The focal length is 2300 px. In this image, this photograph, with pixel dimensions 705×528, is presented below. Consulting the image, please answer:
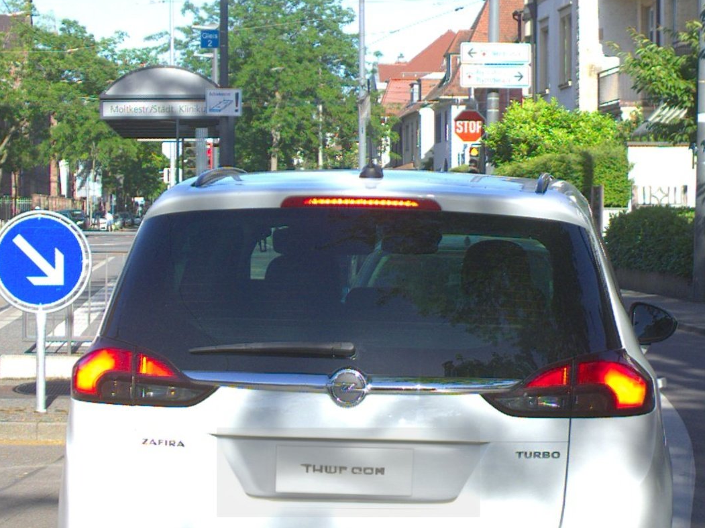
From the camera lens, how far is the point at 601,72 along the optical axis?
66856mm

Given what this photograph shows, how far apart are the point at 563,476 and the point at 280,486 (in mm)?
781

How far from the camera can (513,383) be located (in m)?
6.21

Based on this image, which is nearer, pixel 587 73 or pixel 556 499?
pixel 556 499

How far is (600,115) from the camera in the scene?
195ft

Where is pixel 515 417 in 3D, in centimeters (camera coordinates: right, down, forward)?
(44, 41, 627)

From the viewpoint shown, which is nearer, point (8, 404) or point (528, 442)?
point (528, 442)

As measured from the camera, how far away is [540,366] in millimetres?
6215

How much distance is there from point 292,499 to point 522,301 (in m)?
0.83

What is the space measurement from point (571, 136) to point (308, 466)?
5170cm

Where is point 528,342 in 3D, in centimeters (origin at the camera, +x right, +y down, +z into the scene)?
(47, 21, 618)

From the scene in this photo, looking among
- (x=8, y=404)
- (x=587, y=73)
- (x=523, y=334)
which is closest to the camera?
(x=523, y=334)

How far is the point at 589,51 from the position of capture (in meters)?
69.2

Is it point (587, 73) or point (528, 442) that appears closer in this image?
point (528, 442)

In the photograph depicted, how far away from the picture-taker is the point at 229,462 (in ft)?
20.6

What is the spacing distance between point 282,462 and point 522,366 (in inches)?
28.3

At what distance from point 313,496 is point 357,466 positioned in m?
0.16

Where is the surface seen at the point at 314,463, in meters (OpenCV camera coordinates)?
(-0.11, 0.55, 6.36)

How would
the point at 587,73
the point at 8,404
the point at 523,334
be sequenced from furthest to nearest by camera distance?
the point at 587,73
the point at 8,404
the point at 523,334

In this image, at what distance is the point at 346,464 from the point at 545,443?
1.81ft

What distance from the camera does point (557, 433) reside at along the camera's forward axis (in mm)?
6193

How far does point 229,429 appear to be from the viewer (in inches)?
247

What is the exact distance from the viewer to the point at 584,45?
70.1m
